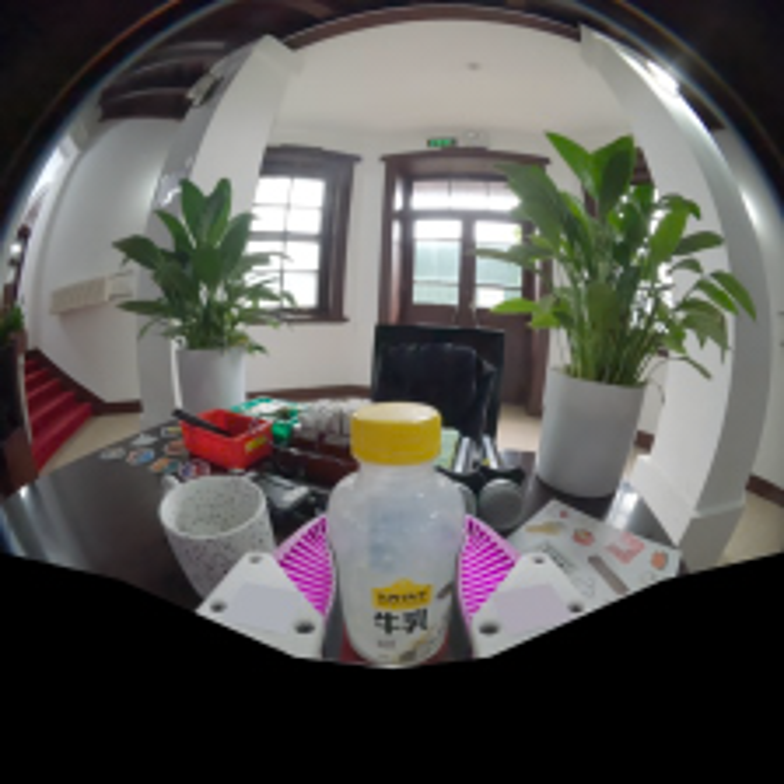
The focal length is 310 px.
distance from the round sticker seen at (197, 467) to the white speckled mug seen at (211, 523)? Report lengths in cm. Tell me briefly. Around 20.3 centimeters.
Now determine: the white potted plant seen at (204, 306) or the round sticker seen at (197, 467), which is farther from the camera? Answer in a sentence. My answer is the white potted plant.
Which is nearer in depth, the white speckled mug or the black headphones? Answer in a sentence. The white speckled mug is in front.
